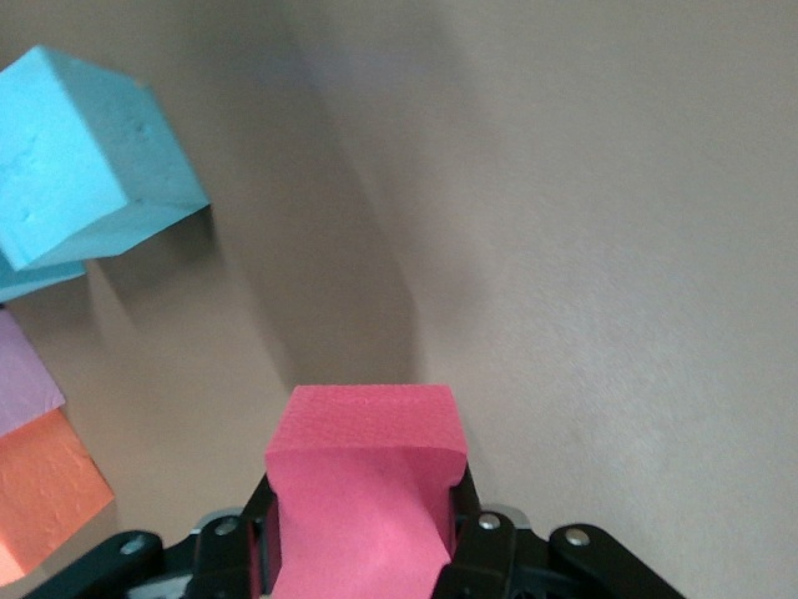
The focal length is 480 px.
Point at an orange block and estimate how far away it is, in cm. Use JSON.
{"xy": [54, 489], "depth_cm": 25.0}
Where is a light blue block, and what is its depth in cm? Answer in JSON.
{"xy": [18, 283], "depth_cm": 21.1}
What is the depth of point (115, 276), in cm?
24.9
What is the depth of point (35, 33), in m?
0.228
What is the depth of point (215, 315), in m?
0.245
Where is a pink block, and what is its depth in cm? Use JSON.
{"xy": [367, 461], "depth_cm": 13.0}
